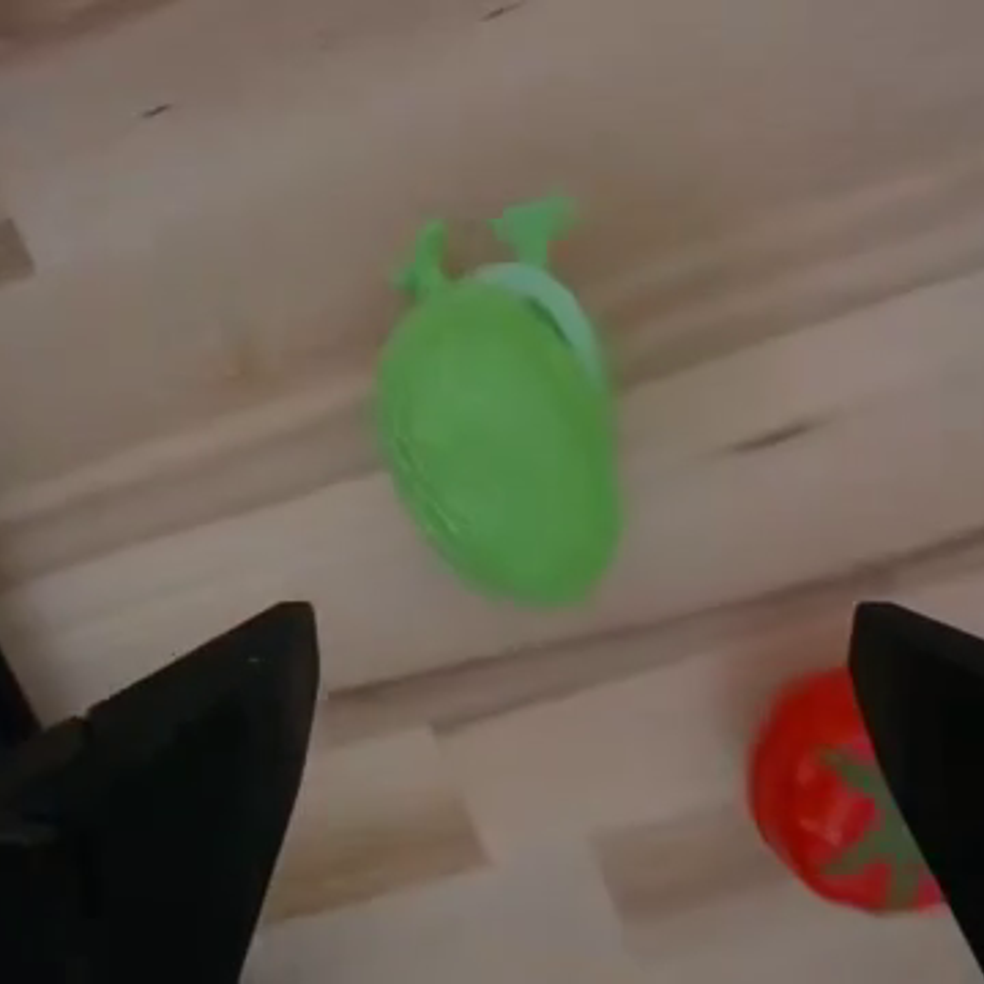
### If the image were cropped to keep only x >= width / 2, would the red tomato located at (x=845, y=796) be cut out?
no

### Splitting the picture with one vertical line so the light green fruit located at (x=498, y=452) and the red tomato located at (x=845, y=796) land on different sides, which side gets the red tomato located at (x=845, y=796): left or right?
right

